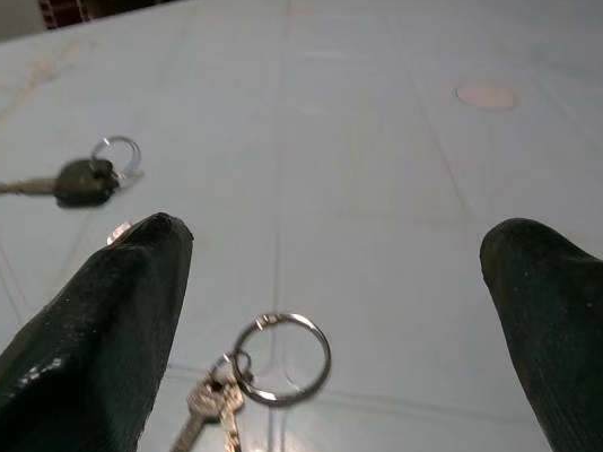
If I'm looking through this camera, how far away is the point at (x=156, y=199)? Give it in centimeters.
Looks like 28.2 centimeters.
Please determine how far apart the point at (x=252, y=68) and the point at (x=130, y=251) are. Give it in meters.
~0.377 meters
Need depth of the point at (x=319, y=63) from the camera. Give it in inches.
It's roughly 17.1 inches from the lens.
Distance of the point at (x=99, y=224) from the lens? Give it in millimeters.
Approximately 266 millimeters.
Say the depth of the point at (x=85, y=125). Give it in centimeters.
I'd estimate 34.3 centimeters.
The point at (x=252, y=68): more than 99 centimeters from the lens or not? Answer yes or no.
No.
